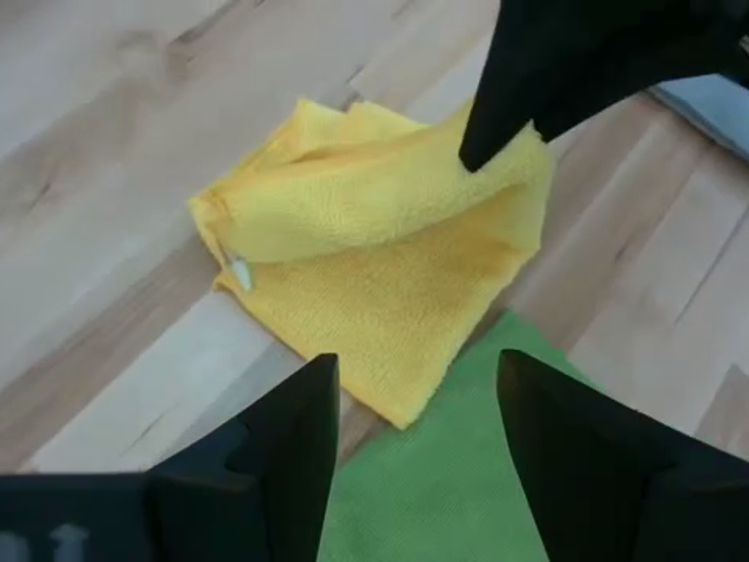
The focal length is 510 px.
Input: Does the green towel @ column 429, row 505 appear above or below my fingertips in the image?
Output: Below
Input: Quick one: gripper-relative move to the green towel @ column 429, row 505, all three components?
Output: 2.0 centimeters right; 13.7 centimeters down; 10.7 centimeters forward
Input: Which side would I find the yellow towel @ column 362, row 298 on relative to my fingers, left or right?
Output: Left
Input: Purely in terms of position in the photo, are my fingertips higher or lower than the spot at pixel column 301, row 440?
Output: Higher
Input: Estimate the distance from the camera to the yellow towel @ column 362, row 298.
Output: 27.7 centimeters
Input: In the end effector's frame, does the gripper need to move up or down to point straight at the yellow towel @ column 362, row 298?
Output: Down
